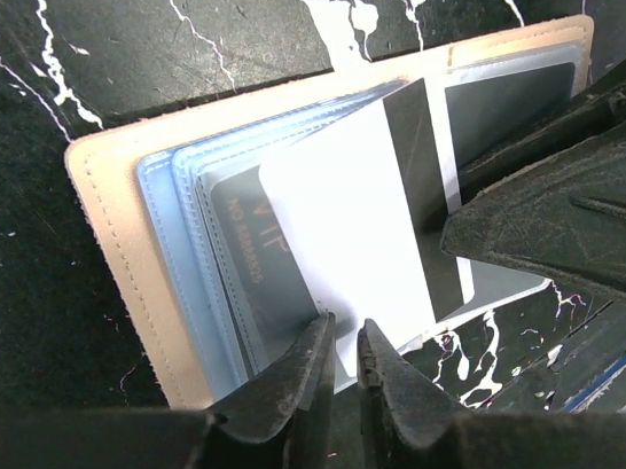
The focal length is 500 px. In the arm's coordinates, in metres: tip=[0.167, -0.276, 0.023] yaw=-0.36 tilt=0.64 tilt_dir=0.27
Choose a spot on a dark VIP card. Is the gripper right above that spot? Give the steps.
Dark VIP card: pixel (279, 303)
Where the gripper would land: (336, 318)
Error right in the picture ≈ -0.018 m
Error up in the picture ≈ 0.013 m
Picture right, in the arm's axes = (cos(yaw), sin(yaw)) = (cos(-0.36), sin(-0.36)) = (0.936, -0.352)
Picture up, in the arm's axes = (-sin(yaw), cos(yaw)) = (0.352, 0.936)
Move = error right × picture right + error up × picture up = -0.018 × (0.936, -0.352) + 0.013 × (0.352, 0.936) = (-0.012, 0.019) m
Target = tip + move = (0.167, -0.276) + (-0.012, 0.019) = (0.155, -0.257) m
Length of the move = √((-0.012)² + 0.019²) = 0.022 m
Lined up (within 0.02 m)? 0.022 ≥ 0.02, so no
